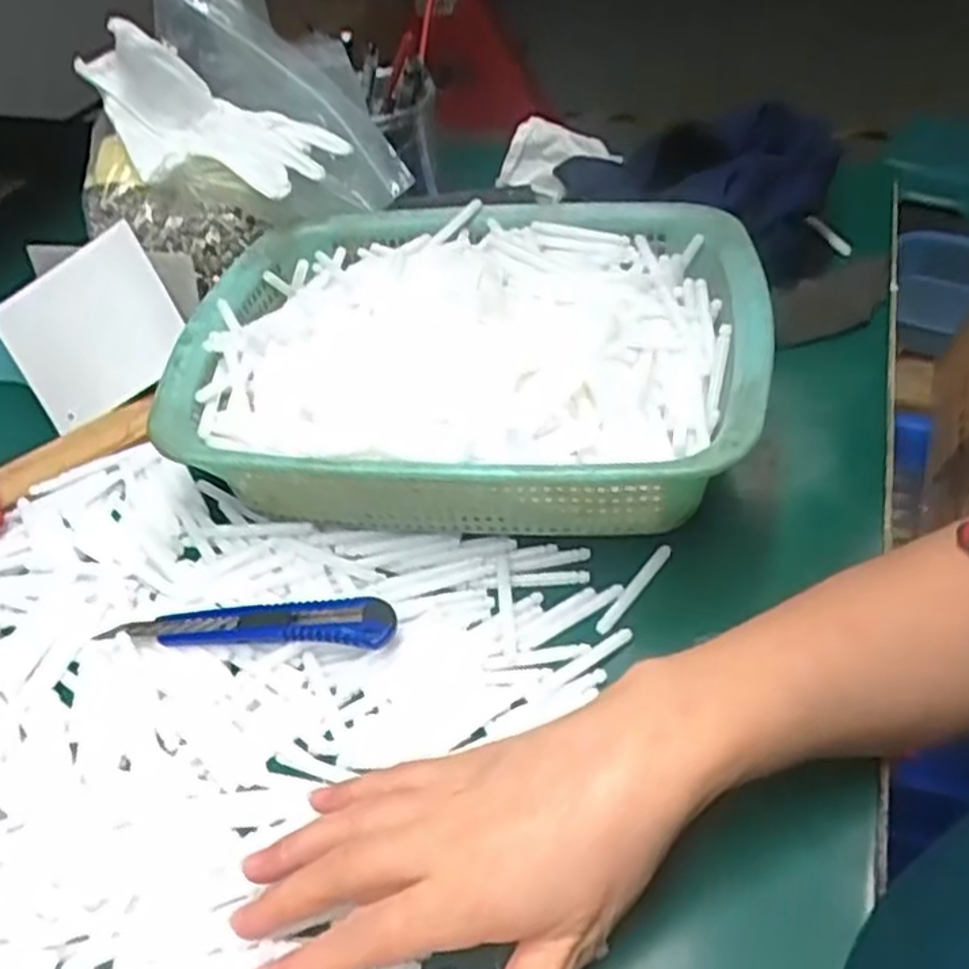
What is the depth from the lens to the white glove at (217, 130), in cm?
50.7
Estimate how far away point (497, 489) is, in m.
0.428
